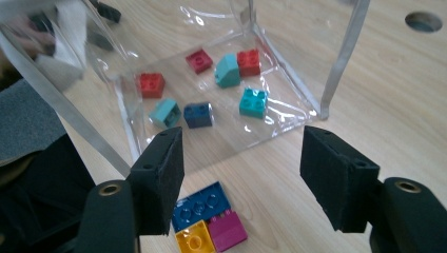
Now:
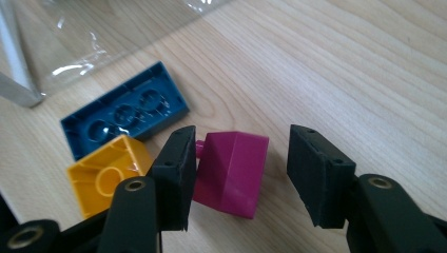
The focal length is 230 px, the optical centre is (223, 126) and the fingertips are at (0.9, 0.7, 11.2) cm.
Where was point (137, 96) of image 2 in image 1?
[205, 197]
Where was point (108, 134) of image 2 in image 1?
[190, 216]
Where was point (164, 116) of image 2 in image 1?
[219, 209]
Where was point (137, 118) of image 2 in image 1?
[205, 209]
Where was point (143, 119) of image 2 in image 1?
[209, 210]
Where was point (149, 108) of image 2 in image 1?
[211, 204]
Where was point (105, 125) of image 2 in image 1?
[189, 211]
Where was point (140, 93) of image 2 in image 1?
[207, 196]
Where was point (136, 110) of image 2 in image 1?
[205, 205]
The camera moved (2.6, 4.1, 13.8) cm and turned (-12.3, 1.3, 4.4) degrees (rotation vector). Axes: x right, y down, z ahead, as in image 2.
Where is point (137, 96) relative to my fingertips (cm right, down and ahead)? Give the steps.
In image 1: (205, 197)
Lens distortion: small
With the camera's turn undone = (205, 197) rotated by (12.3, -1.3, -4.4) degrees = (204, 147)
Shift in x = 204 − 137 = 67 px
Pixels from centre = 204 − 223 = -19 px
Depth = (focal length × move right − pixels from centre × move ahead) / shift = (230 × 2.6 − (-19) × 13.8) / 67 = (598 − (-262.2)) / 67 = 860.2 / 67 = 12.8 cm
Right of the camera = (x − centre x) × depth / focal length = (137 − 223) × 12.8 / 230 = -4.8 cm
Down from the camera = (y − centre y) × depth / focal length = (96 − 126) × 12.8 / 230 = -1.7 cm
Offset = (right, down, depth) − fingertips = (-4.8, -1.7, 12.8) − (0.9, 0.7, 11.2) = (-5.7, -2.4, 1.6) cm
Between the fingers? no
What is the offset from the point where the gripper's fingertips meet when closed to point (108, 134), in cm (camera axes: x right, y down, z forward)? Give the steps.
In image 1: (190, 216)
Lens distortion: small
With the camera's turn undone = (190, 216) rotated by (12.3, -1.3, -4.4) degrees = (192, 165)
Shift in x = 192 − 108 = 84 px
Pixels from centre = 192 − 223 = -31 px
Depth = (focal length × move right − pixels from centre × move ahead) / shift = (230 × 2.6 − (-31) × 13.8) / 84 = (598 − (-427.8)) / 84 = 1025.8 / 84 = 12.2 cm
Right of the camera = (x − centre x) × depth / focal length = (108 − 223) × 12.2 / 230 = -6.1 cm
Down from the camera = (y − centre y) × depth / focal length = (134 − 126) × 12.2 / 230 = 0.4 cm
Offset = (right, down, depth) − fingertips = (-6.1, 0.4, 12.2) − (0.9, 0.7, 11.2) = (-7.0, -0.3, 1.0) cm
Between the fingers? no
